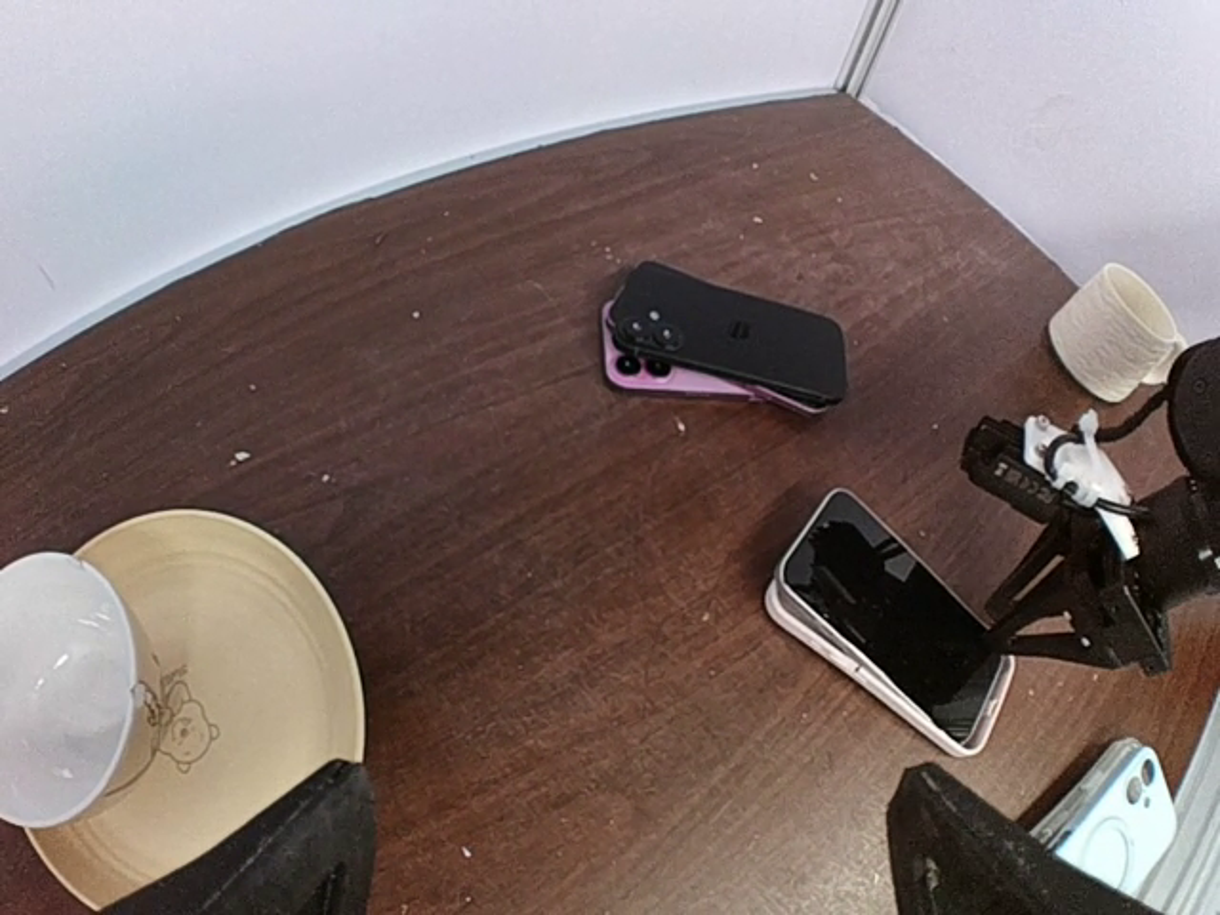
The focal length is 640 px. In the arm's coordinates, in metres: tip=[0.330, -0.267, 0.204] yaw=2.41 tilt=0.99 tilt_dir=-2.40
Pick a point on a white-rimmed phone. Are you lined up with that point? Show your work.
White-rimmed phone: pixel (853, 591)
Spot straight below the gripper: (566, 827)
Offset right in the image ~ 0.139 m
Offset up in the image ~ 0.111 m
Image right, in the arm's axes = (cos(yaw), sin(yaw)) = (cos(2.41), sin(2.41)) = (-0.744, 0.668)
Image up, in the arm's axes = (-sin(yaw), cos(yaw)) = (-0.668, -0.744)
Move = offset right * image right + offset up * image up = 0.139 * (-0.744, 0.668) + 0.111 * (-0.668, -0.744) = (-0.178, 0.010) m
New position = tip + move = (0.330, -0.267) + (-0.178, 0.010) = (0.152, -0.257) m
Distance to move = sqrt((-0.178)**2 + 0.010**2) = 0.178 m
Lined up (within 0.02 m)? 0.178 >= 0.02, so no
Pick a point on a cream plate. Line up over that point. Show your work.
Cream plate: pixel (260, 675)
Spot straight below the gripper: (566, 827)
Offset right in the image ~ -0.147 m
Offset up in the image ~ 0.053 m
Image right, in the arm's axes = (cos(yaw), sin(yaw)) = (cos(2.41), sin(2.41)) = (-0.744, 0.668)
Image up, in the arm's axes = (-sin(yaw), cos(yaw)) = (-0.668, -0.744)
Move = offset right * image right + offset up * image up = -0.147 * (-0.744, 0.668) + 0.053 * (-0.668, -0.744) = (0.074, -0.138) m
New position = tip + move = (0.330, -0.267) + (0.074, -0.138) = (0.404, -0.405) m
Distance to move = sqrt(0.074**2 + (-0.138)**2) = 0.157 m
Lined up to begin with (within 0.02 m)? 0.157 >= 0.02, so no
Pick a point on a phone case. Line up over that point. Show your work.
Phone case: pixel (689, 323)
Spot straight below the gripper: (566, 827)
Offset right in the image ~ 0.059 m
Offset up in the image ~ 0.276 m
Image right, in the arm's axes = (cos(yaw), sin(yaw)) = (cos(2.41), sin(2.41)) = (-0.744, 0.668)
Image up, in the arm's axes = (-sin(yaw), cos(yaw)) = (-0.668, -0.744)
Move = offset right * image right + offset up * image up = 0.059 * (-0.744, 0.668) + 0.276 * (-0.668, -0.744) = (-0.228, -0.166) m
New position = tip + move = (0.330, -0.267) + (-0.228, -0.166) = (0.102, -0.433) m
Distance to move = sqrt((-0.228)**2 + (-0.166)**2) = 0.282 m
Lined up to begin with (within 0.02 m)? 0.282 >= 0.02, so no
